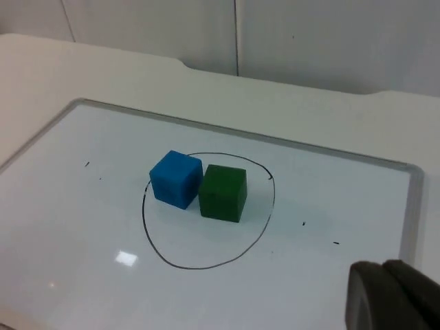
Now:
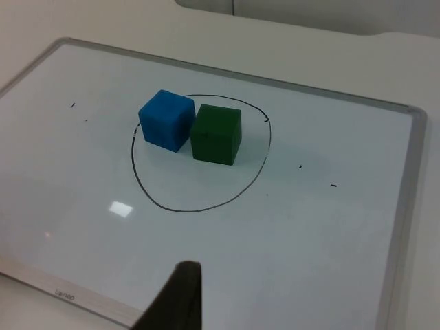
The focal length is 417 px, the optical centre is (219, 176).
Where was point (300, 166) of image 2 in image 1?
[304, 223]
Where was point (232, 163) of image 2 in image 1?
[238, 221]
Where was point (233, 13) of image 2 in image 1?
[237, 73]
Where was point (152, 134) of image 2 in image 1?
[162, 192]
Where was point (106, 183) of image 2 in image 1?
[118, 240]
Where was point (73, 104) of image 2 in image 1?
[88, 162]
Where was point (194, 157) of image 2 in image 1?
[202, 215]
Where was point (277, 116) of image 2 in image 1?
[280, 173]
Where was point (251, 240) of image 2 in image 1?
[257, 298]
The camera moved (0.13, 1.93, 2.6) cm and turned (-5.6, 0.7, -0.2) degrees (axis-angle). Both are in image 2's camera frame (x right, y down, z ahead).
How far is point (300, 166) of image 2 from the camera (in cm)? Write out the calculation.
In image 1: (304, 223)
Lens distortion: small
Without the rotation = (304, 223) rotated by (5.6, -0.7, 0.2) degrees = (298, 182)
Disparity in y = 182 − 166 = 16 px
Pixels from centre = 182 − 176 = 6 px
Depth = (focal length × move down − pixels from centre × move ahead) / disparity = (417 × 1.93 − 6 × 2.6) / 16 = (804.81 − 15.6) / 16 = 789.21 / 16 = 49.3 cm
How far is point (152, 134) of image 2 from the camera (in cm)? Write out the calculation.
In image 1: (162, 192)
Lens distortion: small
Without the rotation = (162, 192) rotated by (5.6, -0.7, 0.2) degrees = (157, 151)
Disparity in y = 151 − 134 = 17 px
Pixels from centre = 151 − 176 = -25 px
Depth = (focal length × move down − pixels from centre × move ahead) / disparity = (417 × 1.93 − (-25) × 2.6) / 17 = (804.81 − (-65)) / 17 = 869.81 / 17 = 51.2 cm
